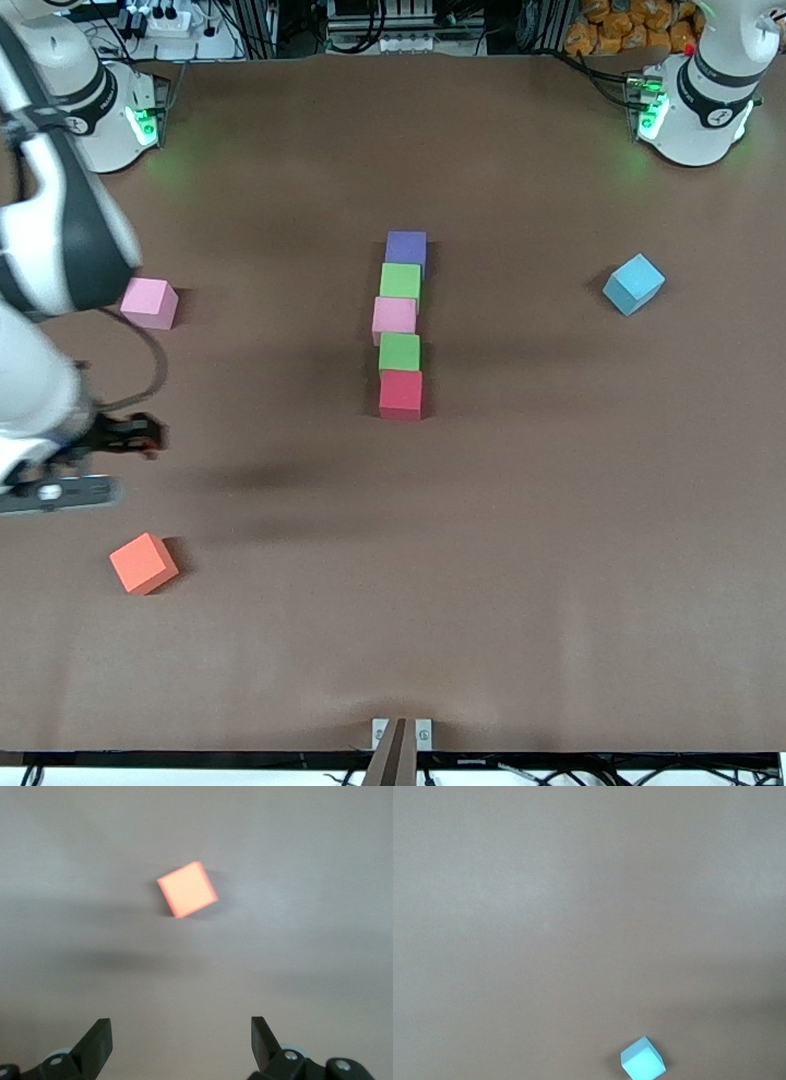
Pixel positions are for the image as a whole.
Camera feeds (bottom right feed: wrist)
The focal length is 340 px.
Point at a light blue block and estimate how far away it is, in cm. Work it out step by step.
Position in the image: (642, 1062)
Endpoints: (629, 1045), (654, 1078)
Size in the image = sqrt((654 - 629)^2 + (1078 - 1045)^2) = 41 px
Actual size ≈ 7.8 cm
Distance = focal length * actual size / size in the image = 340 * 7.8 / 41 = 64.7 cm
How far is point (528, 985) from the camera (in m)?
0.658
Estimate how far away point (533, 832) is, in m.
0.610
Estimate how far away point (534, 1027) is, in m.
0.672
